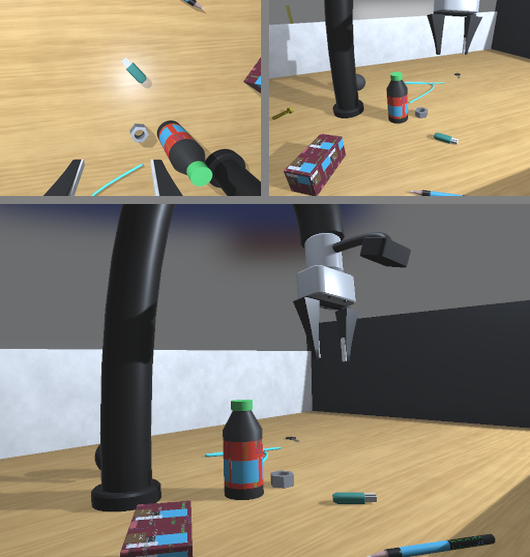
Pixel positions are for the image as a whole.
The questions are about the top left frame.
the plug @ (134, 71) left/right from fingers ... right by 0.7 inches
the bottle @ (184, 153) offset from gripper (L/R) ... right by 3.6 inches
the nut @ (140, 137) lateral position vs fingertips ... right by 1.2 inches
depth of the nut @ (140, 137) ... 12.8 inches
